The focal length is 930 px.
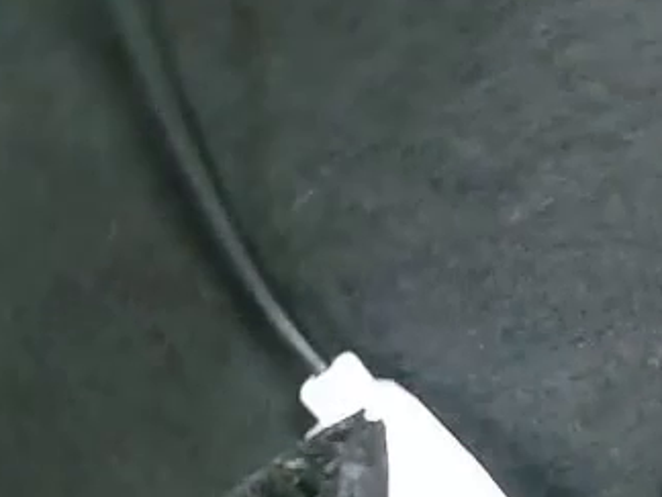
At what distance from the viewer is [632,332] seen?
0.463ft

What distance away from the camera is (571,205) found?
138mm

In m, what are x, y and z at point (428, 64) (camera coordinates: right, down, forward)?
(0.014, -0.026, 0.136)

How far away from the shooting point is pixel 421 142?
138 millimetres

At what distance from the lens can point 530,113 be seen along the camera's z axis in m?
0.14

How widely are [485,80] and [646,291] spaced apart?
0.04 meters

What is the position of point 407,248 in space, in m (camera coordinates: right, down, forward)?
(0.012, 0.000, 0.140)

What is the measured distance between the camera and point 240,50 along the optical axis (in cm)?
13.6

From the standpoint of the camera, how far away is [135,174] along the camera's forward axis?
5.50 inches

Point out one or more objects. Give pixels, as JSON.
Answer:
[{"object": "thin black cord", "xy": [184, 148]}]

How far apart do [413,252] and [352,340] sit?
17 millimetres

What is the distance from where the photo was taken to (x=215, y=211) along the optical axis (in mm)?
140

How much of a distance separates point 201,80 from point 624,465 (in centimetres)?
8.8

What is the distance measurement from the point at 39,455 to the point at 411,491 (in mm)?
58

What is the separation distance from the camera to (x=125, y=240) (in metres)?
0.14
